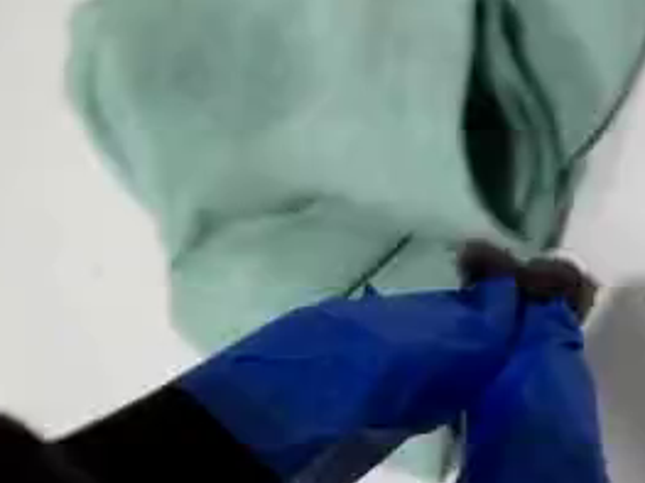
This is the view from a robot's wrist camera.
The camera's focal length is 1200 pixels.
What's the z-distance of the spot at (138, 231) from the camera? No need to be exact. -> 40cm
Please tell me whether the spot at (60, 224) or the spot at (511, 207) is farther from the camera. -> the spot at (60, 224)
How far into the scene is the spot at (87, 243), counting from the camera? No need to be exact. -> 41cm
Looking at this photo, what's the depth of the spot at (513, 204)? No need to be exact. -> 31cm
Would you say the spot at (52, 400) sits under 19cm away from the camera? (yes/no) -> no
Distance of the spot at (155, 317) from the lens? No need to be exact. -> 39cm
